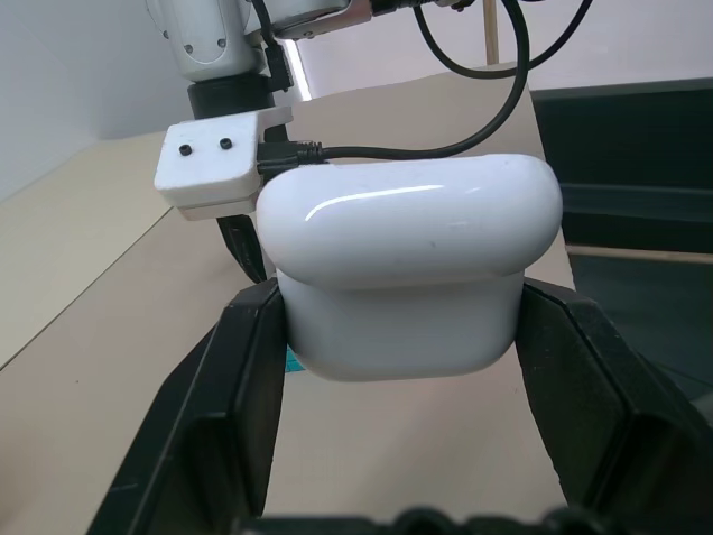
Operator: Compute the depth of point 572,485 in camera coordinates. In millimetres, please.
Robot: about 71 mm
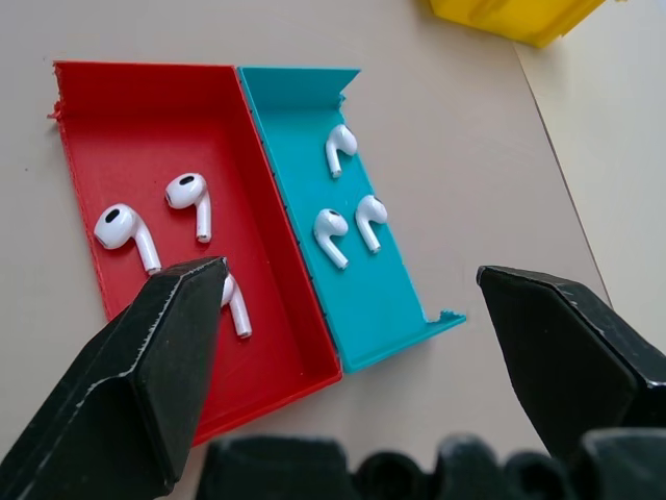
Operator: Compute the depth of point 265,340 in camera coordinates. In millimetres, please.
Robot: about 171 mm
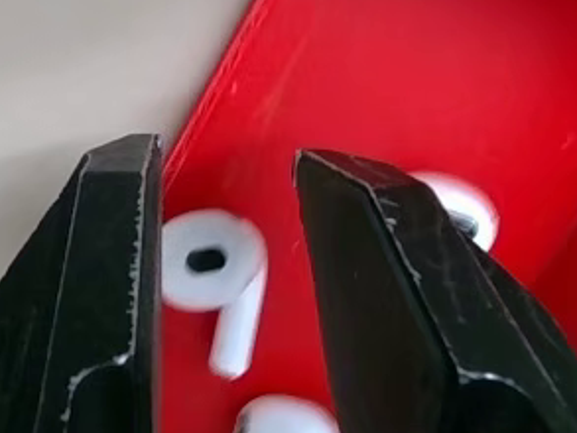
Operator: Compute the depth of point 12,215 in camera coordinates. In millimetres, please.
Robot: about 114 mm
